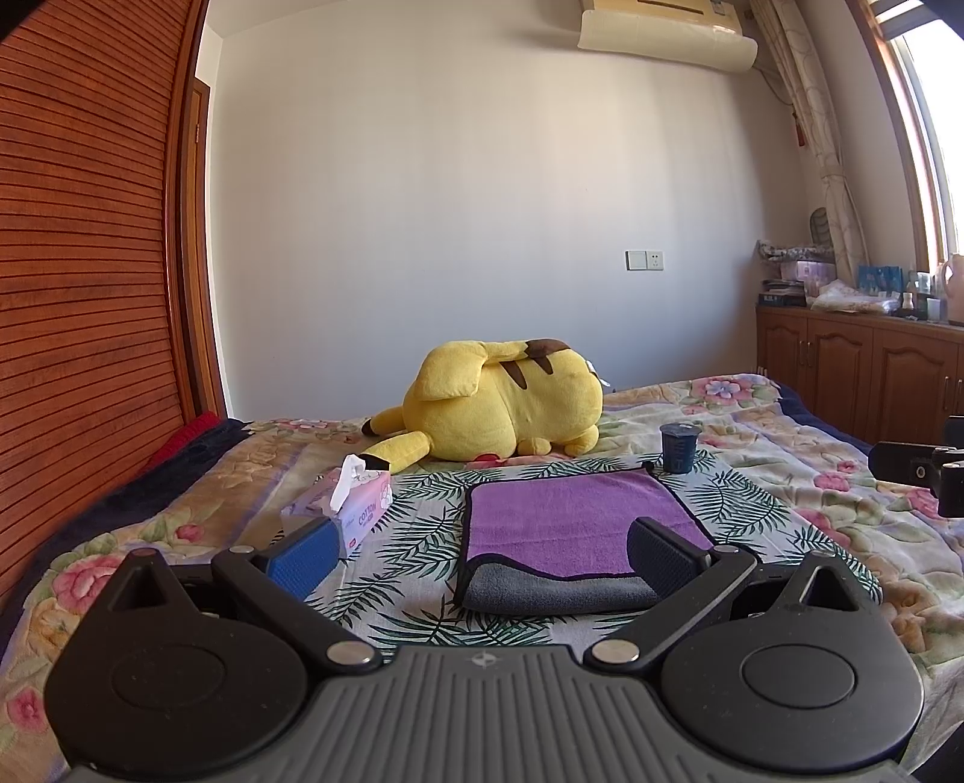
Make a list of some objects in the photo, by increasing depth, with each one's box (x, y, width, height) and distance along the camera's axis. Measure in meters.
- leaf print cloth: [307, 451, 575, 207]; 0.388 m
- purple towel: [457, 468, 255, 146]; 0.456 m
- pink tissue box: [280, 468, 112, 90]; 0.500 m
- dark blue cup: [660, 423, 41, 51]; 0.600 m
- yellow plush toy: [363, 340, 239, 133]; 0.755 m
- white plastic bag: [812, 279, 88, 36]; 1.197 m
- white wall socket: [645, 251, 20, 20]; 1.646 m
- white wall socket: [626, 251, 22, 19]; 1.646 m

